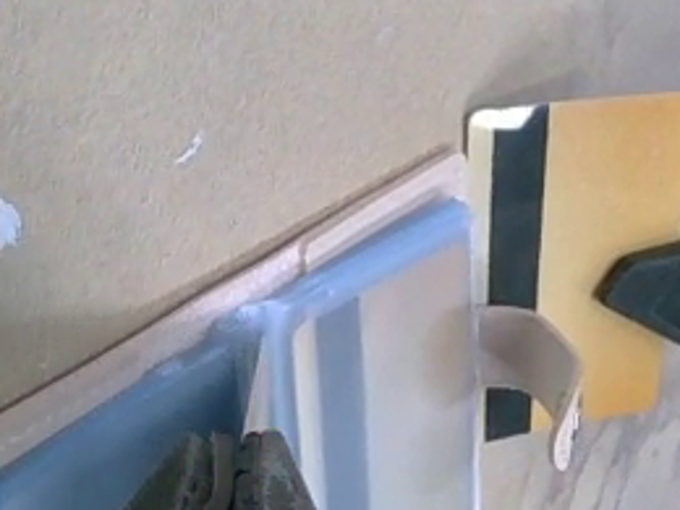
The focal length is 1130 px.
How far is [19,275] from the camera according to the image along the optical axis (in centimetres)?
15.6

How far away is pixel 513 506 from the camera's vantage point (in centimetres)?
31.4

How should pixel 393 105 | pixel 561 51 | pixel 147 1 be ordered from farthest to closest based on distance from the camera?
pixel 561 51 > pixel 393 105 > pixel 147 1

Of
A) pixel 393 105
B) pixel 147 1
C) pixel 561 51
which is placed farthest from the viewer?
pixel 561 51

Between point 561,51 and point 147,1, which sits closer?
point 147,1

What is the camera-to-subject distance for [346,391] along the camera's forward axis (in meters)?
0.213

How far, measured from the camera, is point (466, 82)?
0.245 metres

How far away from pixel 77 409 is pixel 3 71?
0.052 meters

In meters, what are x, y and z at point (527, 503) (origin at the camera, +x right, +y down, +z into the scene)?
(0.053, 0.071, 0.320)

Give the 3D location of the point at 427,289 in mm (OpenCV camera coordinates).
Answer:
(18, 7, 229)

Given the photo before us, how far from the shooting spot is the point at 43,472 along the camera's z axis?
0.529 ft

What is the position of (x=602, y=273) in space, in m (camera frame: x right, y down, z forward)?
(0.063, 0.005, 0.273)

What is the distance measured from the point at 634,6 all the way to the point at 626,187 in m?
0.069

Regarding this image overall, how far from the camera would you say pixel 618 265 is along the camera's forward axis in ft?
0.895

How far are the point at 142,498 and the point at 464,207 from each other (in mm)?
139

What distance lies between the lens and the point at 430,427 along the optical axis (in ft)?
0.788

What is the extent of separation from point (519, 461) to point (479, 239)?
84 mm

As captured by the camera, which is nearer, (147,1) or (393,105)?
(147,1)

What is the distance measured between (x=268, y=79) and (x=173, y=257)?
0.114 ft

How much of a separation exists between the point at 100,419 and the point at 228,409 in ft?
0.089

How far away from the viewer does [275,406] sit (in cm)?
19.9

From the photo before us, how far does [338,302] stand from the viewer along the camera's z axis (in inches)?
8.19
